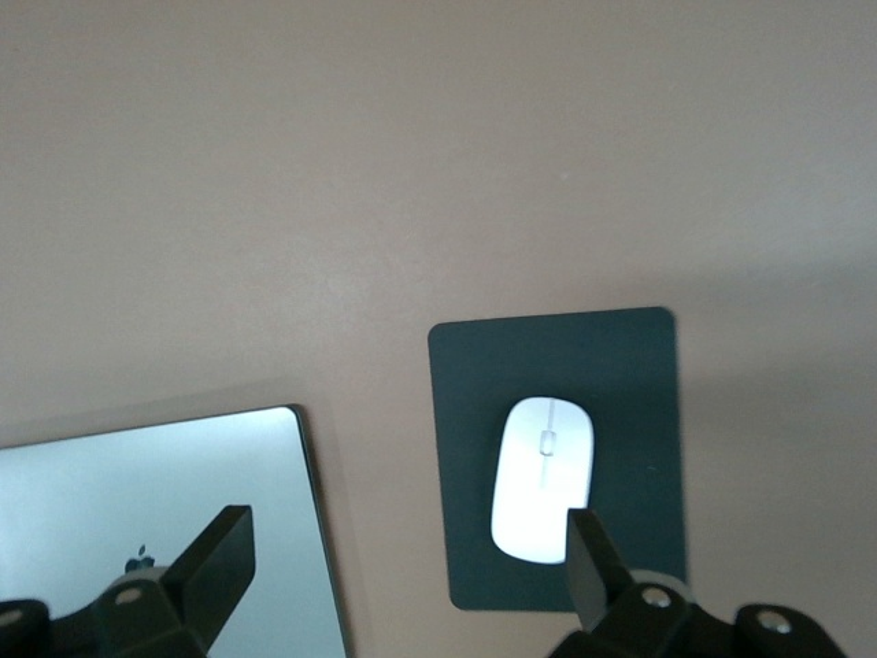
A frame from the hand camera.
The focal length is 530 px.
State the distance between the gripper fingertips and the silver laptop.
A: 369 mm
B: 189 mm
A
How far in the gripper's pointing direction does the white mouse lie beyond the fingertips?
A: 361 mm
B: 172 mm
B
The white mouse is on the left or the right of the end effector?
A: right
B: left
A
